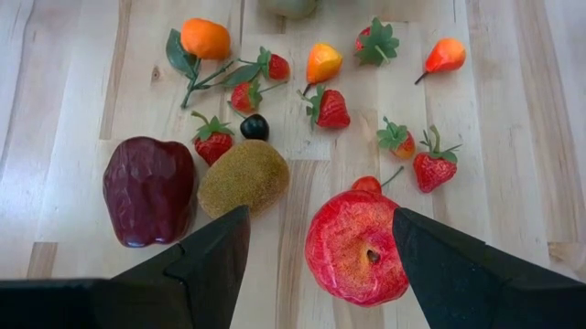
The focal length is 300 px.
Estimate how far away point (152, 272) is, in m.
0.060
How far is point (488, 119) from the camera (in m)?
0.263
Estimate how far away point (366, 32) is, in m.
0.261
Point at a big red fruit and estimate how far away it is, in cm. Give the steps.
Location: (357, 242)
Opposite edges: (346, 191), (361, 305)
Size in pixels = sqrt((361 - 346)^2 + (305 - 191)^2) = 115 px
Real size: about 7.2 cm
Distance from the camera = focal length * real size / size in pixels = 300 * 7.2 / 115 = 18.8 cm
